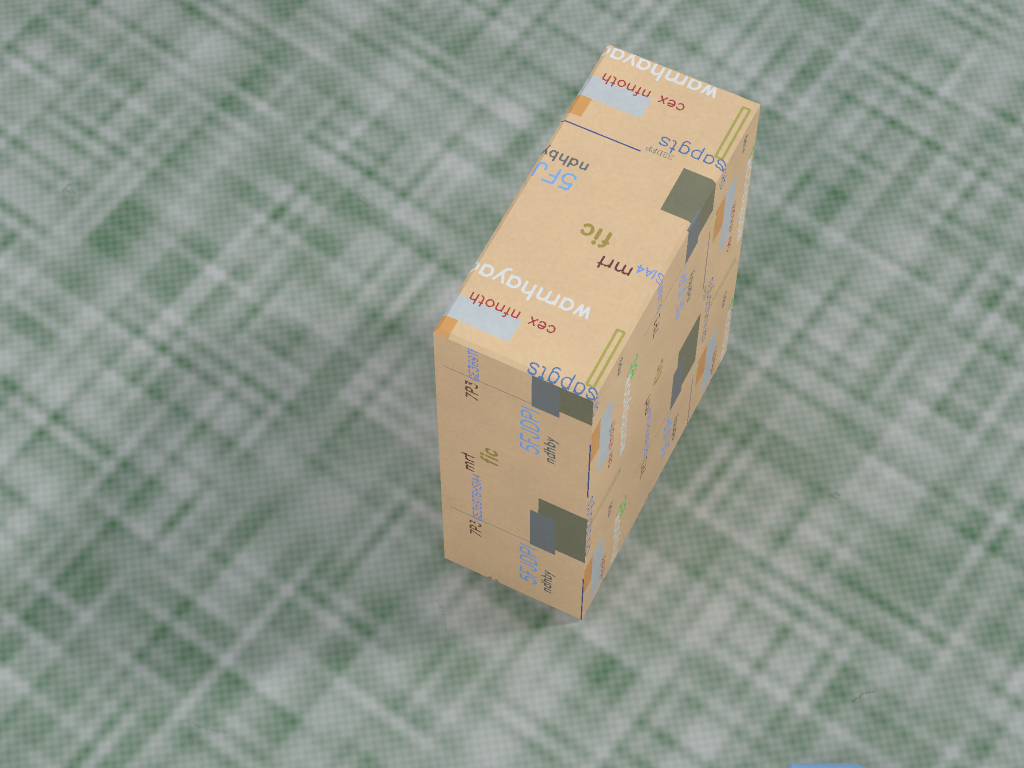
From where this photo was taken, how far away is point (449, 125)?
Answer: Roughly 22.7 in
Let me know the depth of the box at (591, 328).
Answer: Roughly 17.5 in
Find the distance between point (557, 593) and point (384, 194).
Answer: Roughly 4.3 in
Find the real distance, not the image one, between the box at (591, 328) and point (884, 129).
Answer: Roughly 6.1 in
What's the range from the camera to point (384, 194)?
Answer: Roughly 22.3 in
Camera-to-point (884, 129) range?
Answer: Roughly 22.7 in
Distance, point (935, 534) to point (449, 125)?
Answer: Roughly 5.7 in
